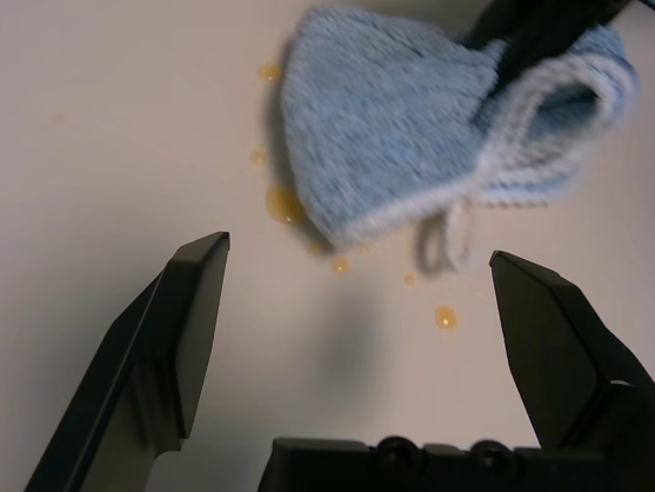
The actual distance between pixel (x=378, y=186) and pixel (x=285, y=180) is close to 5.9 cm.
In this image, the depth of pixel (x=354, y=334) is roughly 21.5 cm.
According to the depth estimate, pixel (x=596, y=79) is 19.8 cm from the camera.
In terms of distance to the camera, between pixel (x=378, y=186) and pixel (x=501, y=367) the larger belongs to pixel (x=501, y=367).
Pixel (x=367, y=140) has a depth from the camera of 20.0 cm.
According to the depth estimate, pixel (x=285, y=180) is 23.4 cm from the camera.
